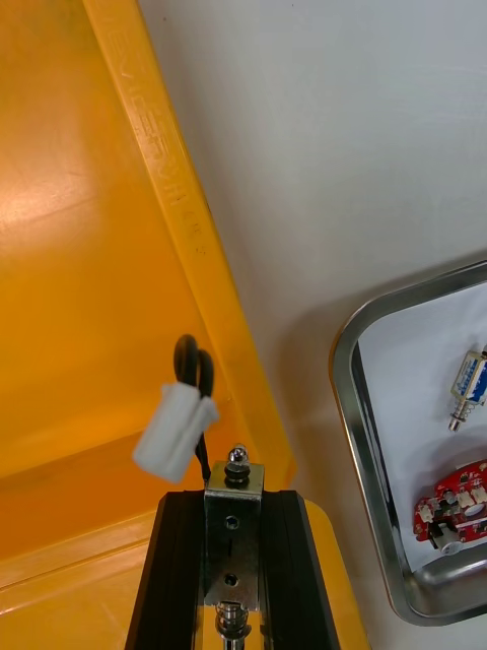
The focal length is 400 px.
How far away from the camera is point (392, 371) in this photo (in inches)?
9.78

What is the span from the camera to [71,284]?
0.215m

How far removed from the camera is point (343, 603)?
0.704 feet

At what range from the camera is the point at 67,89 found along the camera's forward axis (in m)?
0.188

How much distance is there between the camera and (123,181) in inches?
7.97

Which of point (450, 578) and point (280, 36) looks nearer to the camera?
point (280, 36)

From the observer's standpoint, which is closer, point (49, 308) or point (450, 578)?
point (49, 308)

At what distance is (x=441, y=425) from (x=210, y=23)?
271mm

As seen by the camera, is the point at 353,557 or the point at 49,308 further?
the point at 353,557

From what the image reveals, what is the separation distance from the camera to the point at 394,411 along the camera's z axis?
258 millimetres

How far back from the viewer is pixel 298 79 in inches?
7.79

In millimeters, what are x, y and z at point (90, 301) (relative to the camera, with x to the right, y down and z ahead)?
(-79, -8, 219)

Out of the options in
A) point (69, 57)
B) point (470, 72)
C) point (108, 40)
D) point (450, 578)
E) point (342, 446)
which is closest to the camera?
point (108, 40)

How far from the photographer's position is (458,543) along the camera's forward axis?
27.2cm

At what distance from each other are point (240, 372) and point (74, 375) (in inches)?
4.53

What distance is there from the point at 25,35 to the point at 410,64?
0.186 m

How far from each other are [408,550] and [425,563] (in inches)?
0.78

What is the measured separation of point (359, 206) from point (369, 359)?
0.299 ft

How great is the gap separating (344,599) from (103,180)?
0.256 meters

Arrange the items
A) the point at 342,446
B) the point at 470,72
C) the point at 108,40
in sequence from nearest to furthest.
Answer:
the point at 108,40
the point at 470,72
the point at 342,446

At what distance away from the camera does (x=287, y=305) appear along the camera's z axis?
9.15 inches

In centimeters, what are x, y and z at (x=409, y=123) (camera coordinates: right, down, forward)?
(9.3, -10.1, 20.9)

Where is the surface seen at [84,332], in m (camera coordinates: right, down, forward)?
(-0.084, 0.010, 0.224)
